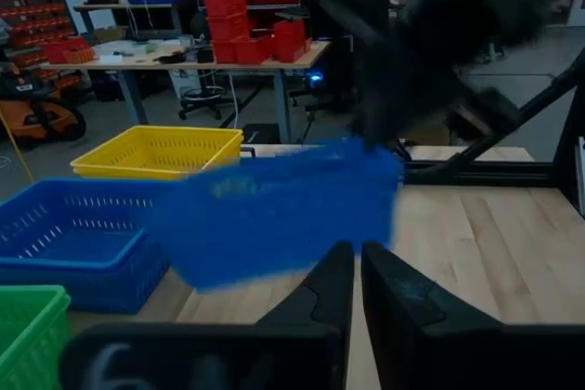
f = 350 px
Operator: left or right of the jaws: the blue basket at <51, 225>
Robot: Left.
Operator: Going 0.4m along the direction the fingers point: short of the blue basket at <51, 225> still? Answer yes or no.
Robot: No.
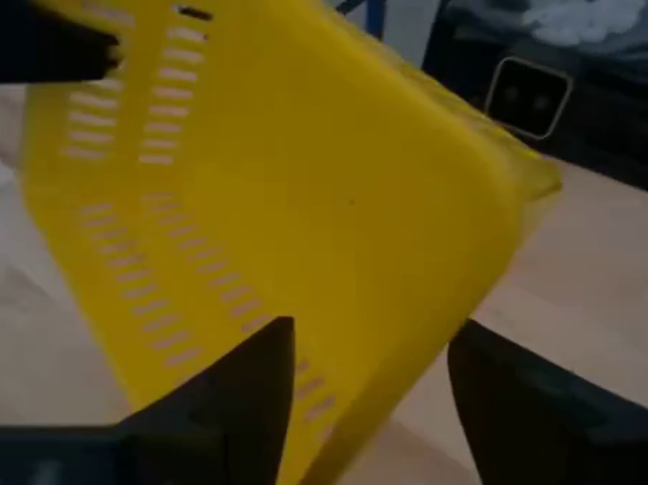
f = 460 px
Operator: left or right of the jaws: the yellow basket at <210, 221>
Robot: Left.
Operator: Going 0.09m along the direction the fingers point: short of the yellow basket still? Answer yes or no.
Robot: No.
